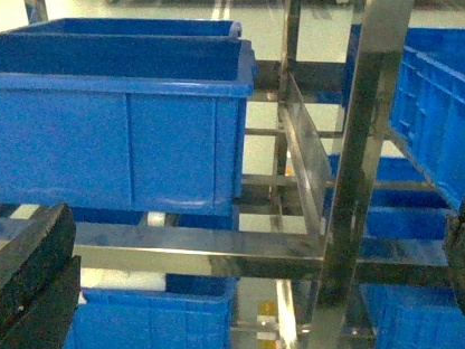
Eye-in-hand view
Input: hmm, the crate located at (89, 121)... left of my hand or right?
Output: The crate located at (89, 121) lies to the gripper's left.
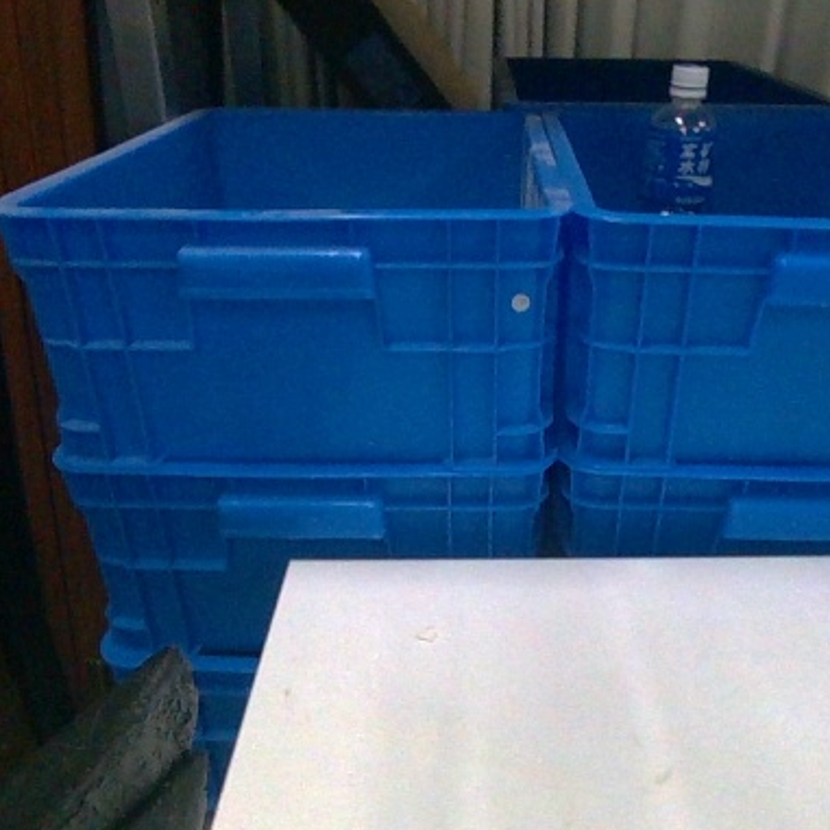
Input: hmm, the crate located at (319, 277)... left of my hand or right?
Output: The crate located at (319, 277) lies to the gripper's left.
